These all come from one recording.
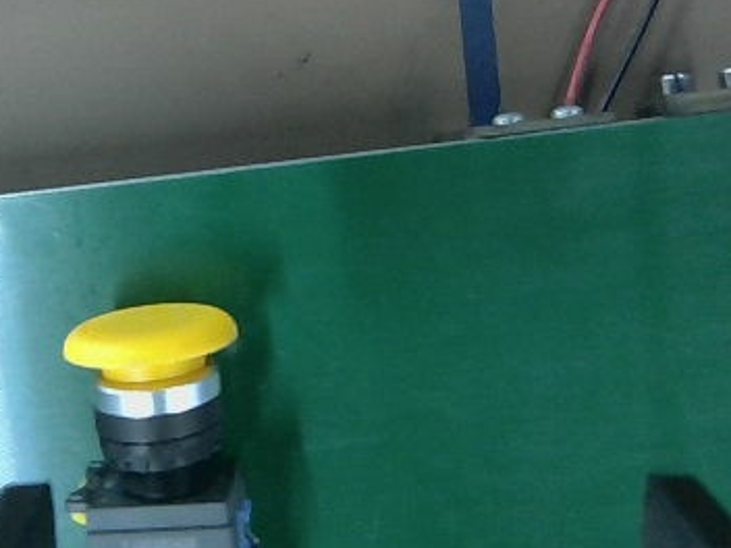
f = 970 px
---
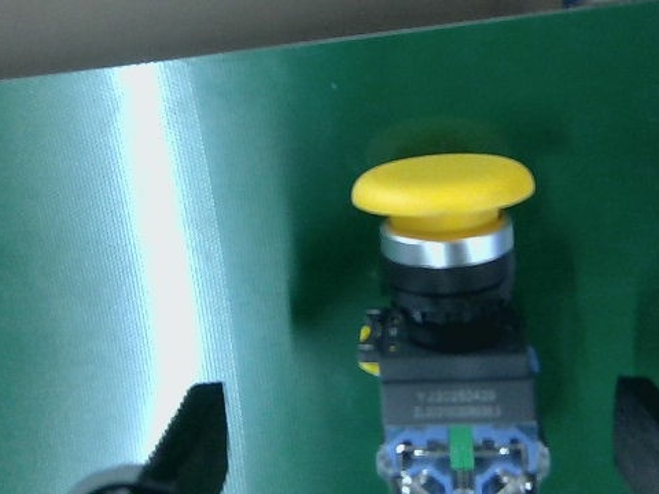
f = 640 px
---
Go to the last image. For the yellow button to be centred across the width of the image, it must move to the left.
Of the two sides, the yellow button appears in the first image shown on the left.
